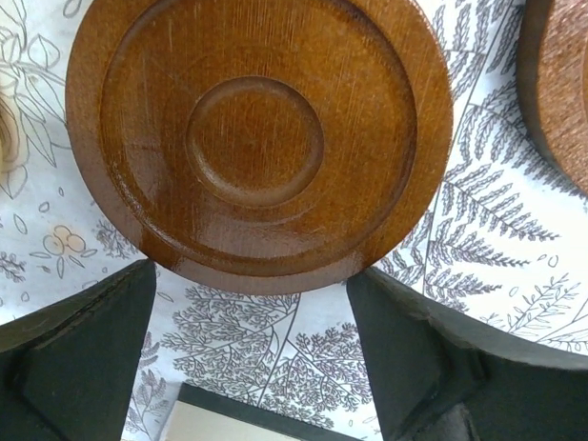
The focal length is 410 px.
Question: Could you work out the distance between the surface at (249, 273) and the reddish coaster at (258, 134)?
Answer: The reddish coaster at (258, 134) lies at a distance from the surface at (249, 273) of about 43 mm.

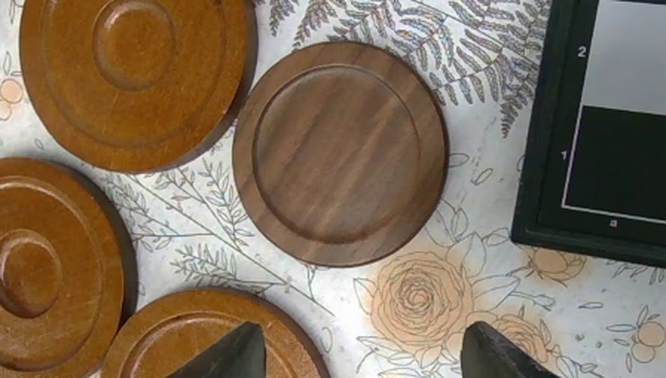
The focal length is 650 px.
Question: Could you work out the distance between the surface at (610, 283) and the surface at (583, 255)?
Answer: The surface at (583, 255) lies at a distance from the surface at (610, 283) of about 15 mm.

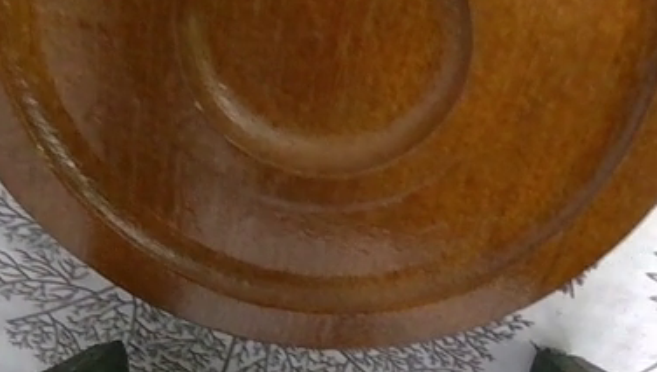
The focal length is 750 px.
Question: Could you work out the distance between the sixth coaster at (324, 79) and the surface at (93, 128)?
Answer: The surface at (93, 128) lies at a distance from the sixth coaster at (324, 79) of about 36 mm.

